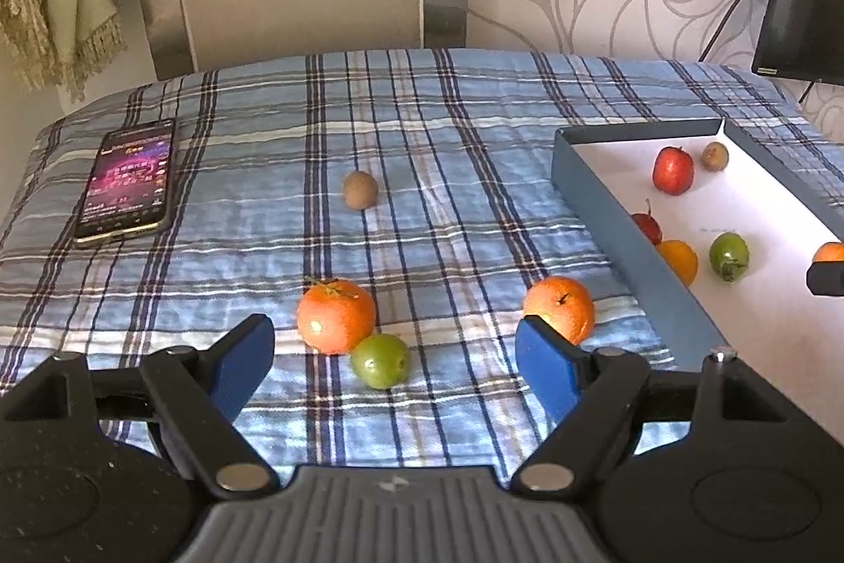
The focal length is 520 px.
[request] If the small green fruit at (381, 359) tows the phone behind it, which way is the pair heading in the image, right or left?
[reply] right
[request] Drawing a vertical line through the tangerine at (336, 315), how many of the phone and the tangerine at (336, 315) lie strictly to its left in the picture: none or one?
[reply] one
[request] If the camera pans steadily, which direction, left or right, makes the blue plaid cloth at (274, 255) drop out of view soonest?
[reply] right
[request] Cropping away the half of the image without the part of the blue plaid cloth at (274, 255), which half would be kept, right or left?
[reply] left
